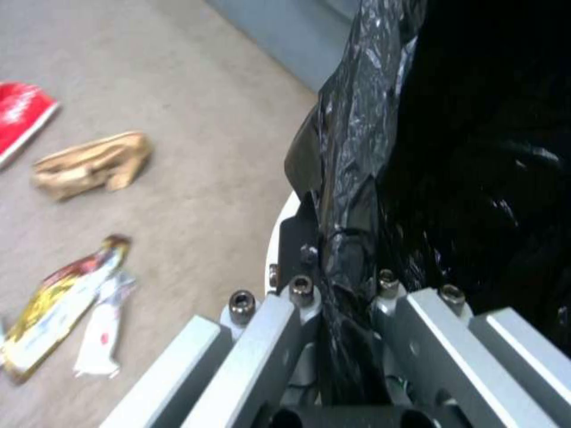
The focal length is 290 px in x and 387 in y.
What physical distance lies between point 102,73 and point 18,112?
0.18 m

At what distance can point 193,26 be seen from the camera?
0.80 m

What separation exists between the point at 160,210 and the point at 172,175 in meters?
0.06

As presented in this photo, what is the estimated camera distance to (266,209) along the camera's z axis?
555 millimetres

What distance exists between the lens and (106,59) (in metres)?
0.72

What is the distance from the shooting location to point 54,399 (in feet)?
1.28

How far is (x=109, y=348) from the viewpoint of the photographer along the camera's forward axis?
408mm

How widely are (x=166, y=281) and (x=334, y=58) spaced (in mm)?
467

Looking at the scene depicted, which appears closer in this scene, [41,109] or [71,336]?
[71,336]

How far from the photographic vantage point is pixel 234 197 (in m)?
0.56

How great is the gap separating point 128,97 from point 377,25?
695 millimetres

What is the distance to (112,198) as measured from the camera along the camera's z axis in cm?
54.0

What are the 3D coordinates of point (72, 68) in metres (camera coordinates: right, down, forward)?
(-0.511, -0.272, 0.697)

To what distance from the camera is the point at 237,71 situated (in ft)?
2.40

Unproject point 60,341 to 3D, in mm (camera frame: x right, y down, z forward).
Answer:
(-324, 134, 420)

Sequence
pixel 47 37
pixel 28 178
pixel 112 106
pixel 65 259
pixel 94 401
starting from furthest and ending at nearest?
pixel 47 37
pixel 112 106
pixel 28 178
pixel 65 259
pixel 94 401

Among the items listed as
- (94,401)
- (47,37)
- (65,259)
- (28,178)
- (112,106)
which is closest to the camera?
(94,401)

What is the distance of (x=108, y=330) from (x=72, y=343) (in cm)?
6.0

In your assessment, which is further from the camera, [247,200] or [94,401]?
[247,200]

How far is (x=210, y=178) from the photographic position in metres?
0.58

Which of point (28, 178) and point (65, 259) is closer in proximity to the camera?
point (65, 259)

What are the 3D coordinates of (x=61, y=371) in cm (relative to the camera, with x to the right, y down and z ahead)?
(-31.3, 16.1, 40.6)

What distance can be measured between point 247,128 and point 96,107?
1.113 feet
